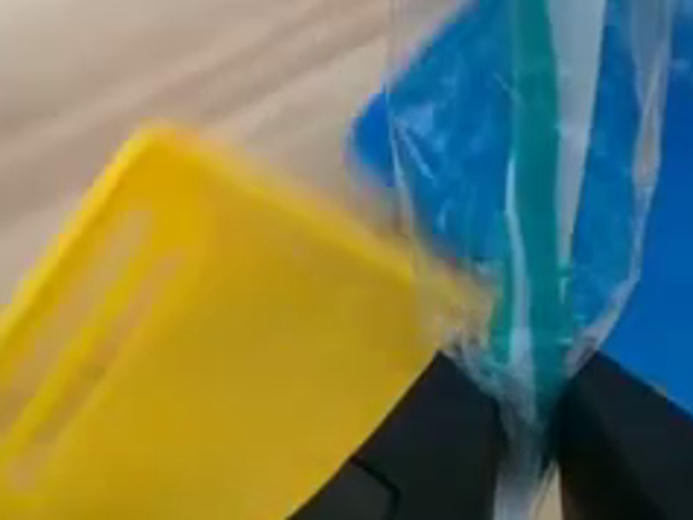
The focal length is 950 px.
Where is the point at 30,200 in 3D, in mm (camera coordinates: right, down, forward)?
(-93, -18, 293)

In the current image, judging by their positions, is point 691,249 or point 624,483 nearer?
point 624,483

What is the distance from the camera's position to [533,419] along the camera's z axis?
0.086m

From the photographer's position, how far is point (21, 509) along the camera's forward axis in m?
0.252

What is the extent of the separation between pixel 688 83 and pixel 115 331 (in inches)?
7.52

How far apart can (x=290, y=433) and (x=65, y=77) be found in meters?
0.134

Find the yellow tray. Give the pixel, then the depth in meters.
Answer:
(171, 369), 0.271 meters

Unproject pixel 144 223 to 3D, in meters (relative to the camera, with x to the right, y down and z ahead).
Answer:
(-0.052, -0.010, 0.254)

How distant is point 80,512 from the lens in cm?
25.8

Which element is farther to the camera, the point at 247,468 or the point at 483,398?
the point at 247,468

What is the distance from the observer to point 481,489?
71 millimetres

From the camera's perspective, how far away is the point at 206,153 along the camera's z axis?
0.781 feet

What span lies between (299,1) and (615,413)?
25.0cm

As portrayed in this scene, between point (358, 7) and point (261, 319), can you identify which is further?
point (358, 7)

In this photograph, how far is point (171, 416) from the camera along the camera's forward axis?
0.267m

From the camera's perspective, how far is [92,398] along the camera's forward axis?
0.269 meters

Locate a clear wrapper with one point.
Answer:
[539, 45]

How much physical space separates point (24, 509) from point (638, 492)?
214 mm

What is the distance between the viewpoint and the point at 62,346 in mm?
264
